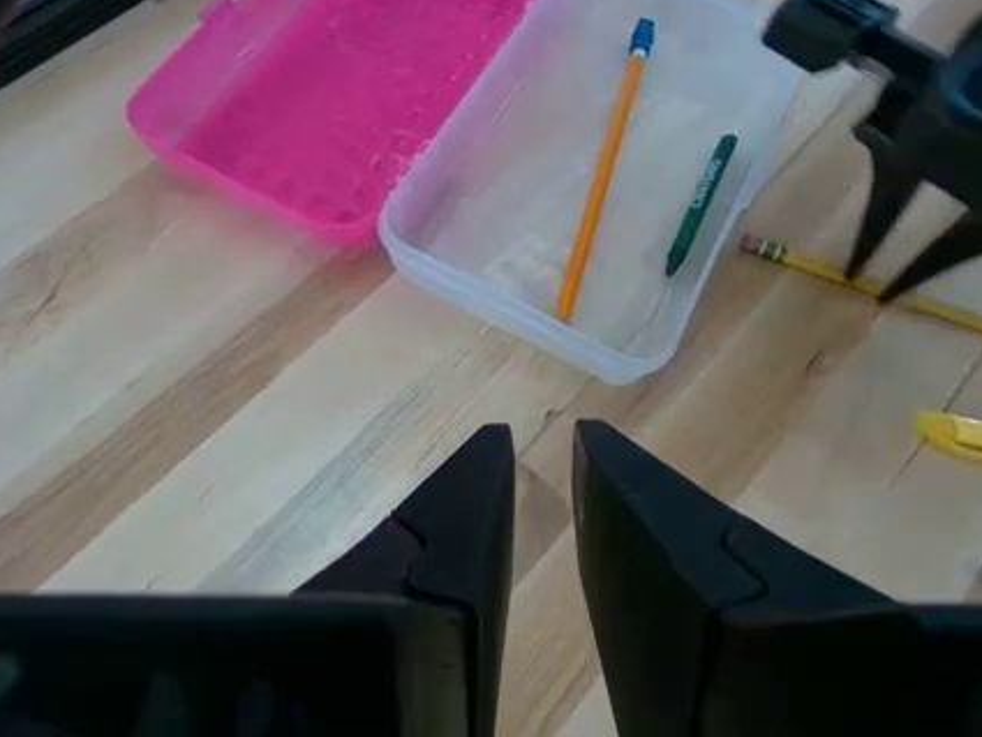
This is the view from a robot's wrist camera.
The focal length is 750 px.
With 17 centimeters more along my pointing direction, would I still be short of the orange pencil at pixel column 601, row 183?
yes
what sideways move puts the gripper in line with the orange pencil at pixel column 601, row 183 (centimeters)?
right: 4.8 centimeters
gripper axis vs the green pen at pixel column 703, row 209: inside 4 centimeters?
no
